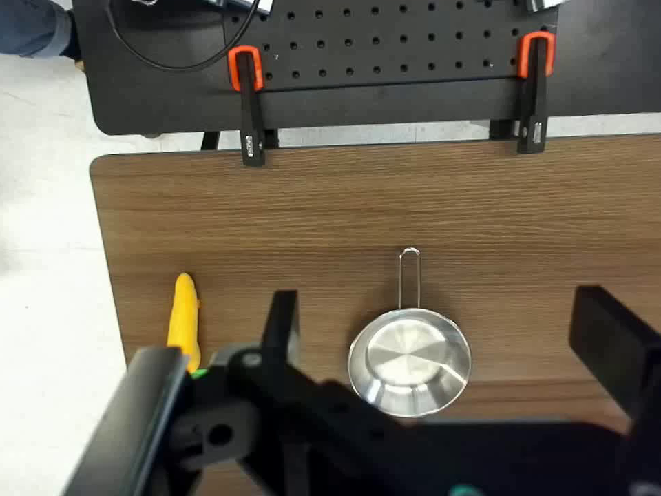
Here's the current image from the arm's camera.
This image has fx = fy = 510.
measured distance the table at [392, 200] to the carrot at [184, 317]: 24.5 cm
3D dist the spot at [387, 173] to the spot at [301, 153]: 8.9 cm
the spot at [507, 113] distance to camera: 48.3 cm
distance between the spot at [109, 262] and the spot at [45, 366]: 109.4 cm
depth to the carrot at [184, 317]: 52.6 cm
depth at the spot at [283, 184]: 52.0 cm
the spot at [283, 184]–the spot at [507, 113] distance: 23.2 cm
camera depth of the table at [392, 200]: 51.8 cm
